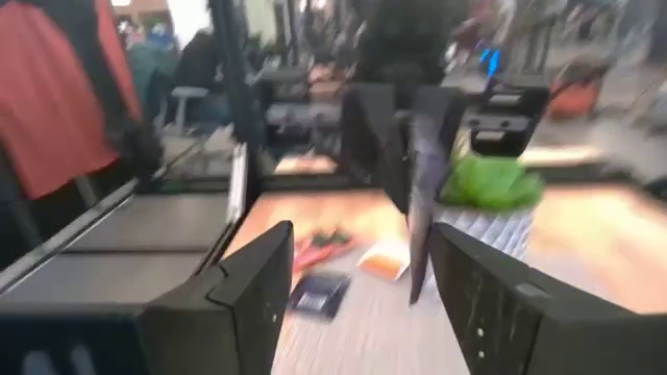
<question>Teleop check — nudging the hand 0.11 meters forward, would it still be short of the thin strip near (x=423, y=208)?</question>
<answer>Nope.</answer>
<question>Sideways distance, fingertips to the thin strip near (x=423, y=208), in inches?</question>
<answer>1.3 inches to the right or so.</answer>
